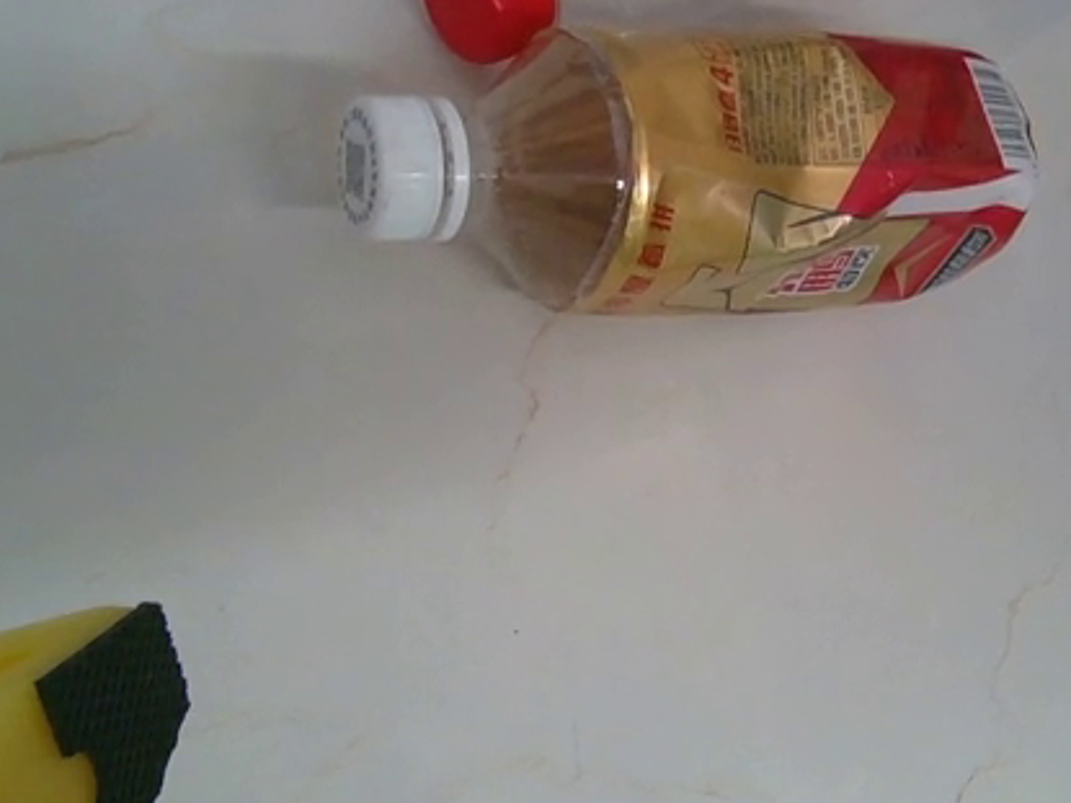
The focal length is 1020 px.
Real-world size check: is the white cap at (403, 143) or the gold-labelled bottle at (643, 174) larger?
the gold-labelled bottle
Horizontal direction for moving the gold-labelled bottle to the white cap at (403, 143)? (left/right)
left
